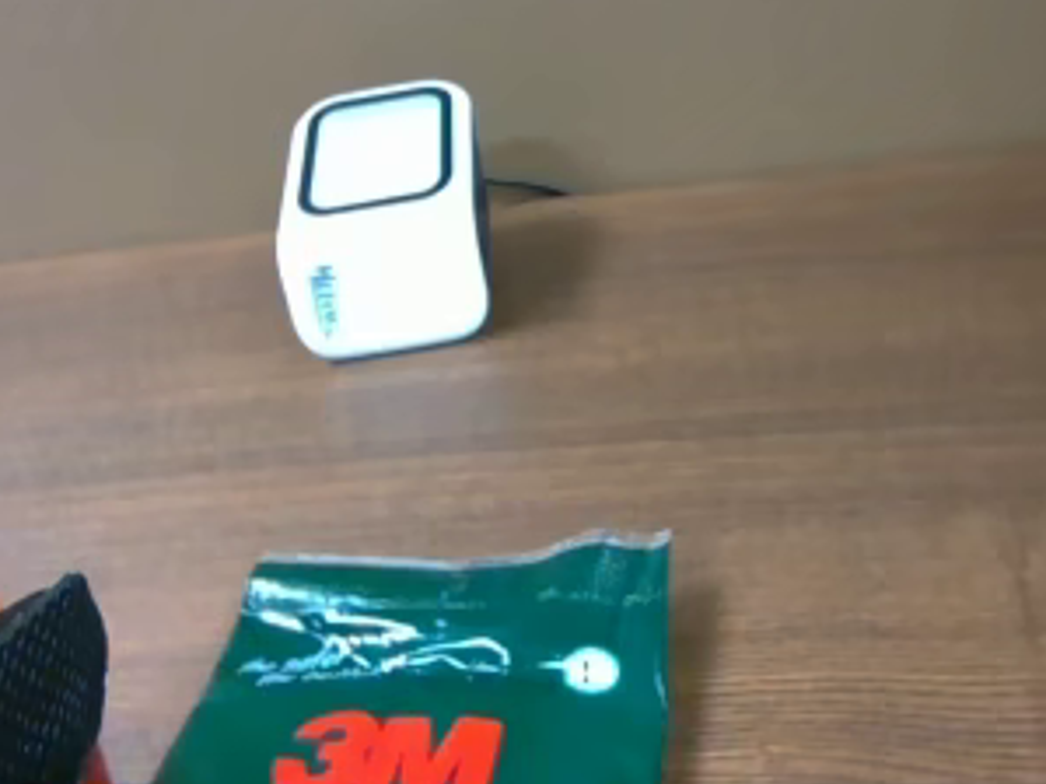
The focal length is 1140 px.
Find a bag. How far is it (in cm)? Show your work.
Pixel: (432, 712)
Opposite edges: (204, 698), (666, 698)
Size in pixels = 666 - 204 = 462 px
Actual size ≈ 13.3 cm
Depth = focal length × actual size / size in pixels = 1140 × 13.3 / 462 = 32.8 cm
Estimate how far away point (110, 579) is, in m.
0.401
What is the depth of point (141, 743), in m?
0.331
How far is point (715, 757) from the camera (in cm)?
29.8
